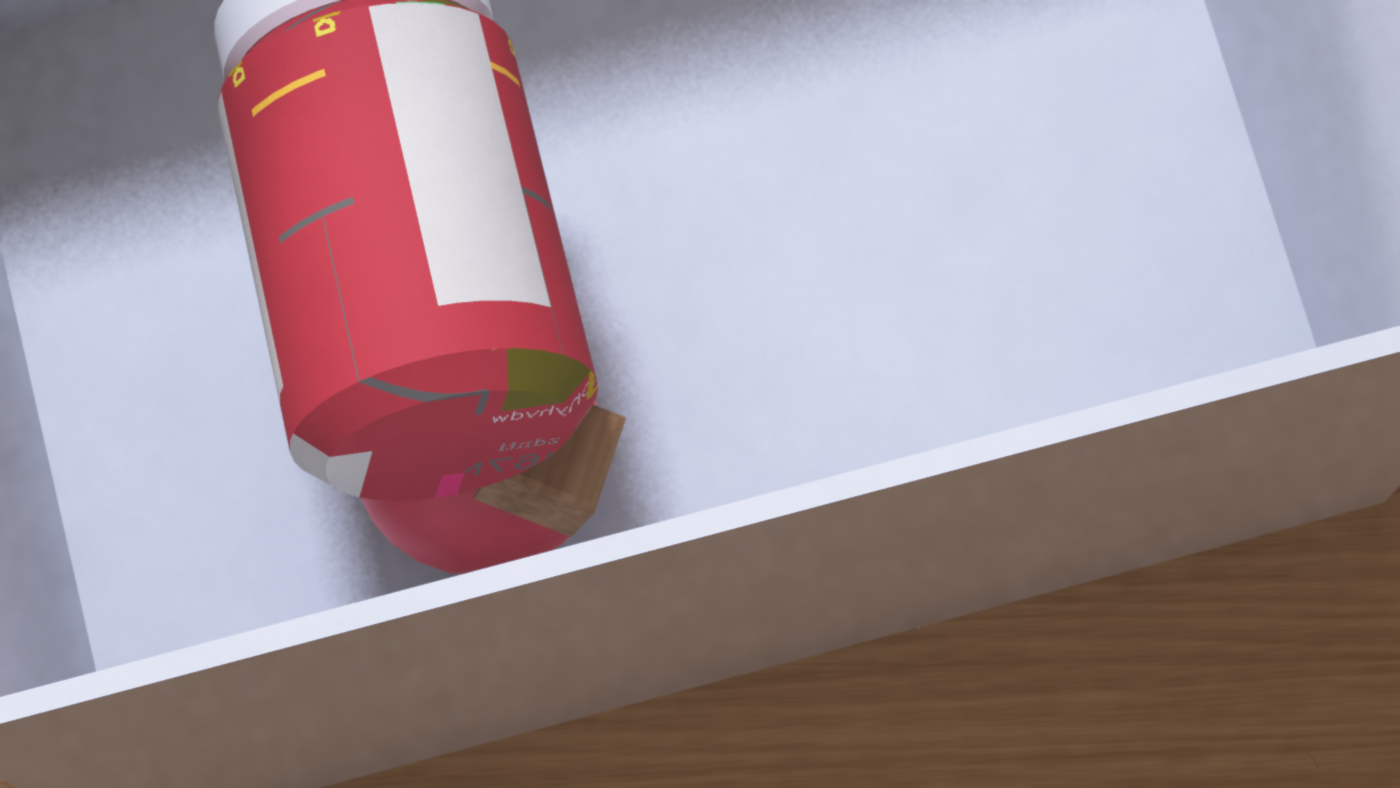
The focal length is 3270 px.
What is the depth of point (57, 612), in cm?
71.4
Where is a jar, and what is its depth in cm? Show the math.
Pixel: (400, 243)
Edge pixels: (251, 265), (551, 203)
Apparent size = sqrt((551 - 251)**2 + (265 - 203)**2) = 306 px
True size ~ 6.1 cm
Distance = focal length * true size / apparent size = 3270 * 6.1 / 306 = 65.2 cm
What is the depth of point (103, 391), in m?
0.761
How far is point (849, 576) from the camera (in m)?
0.660
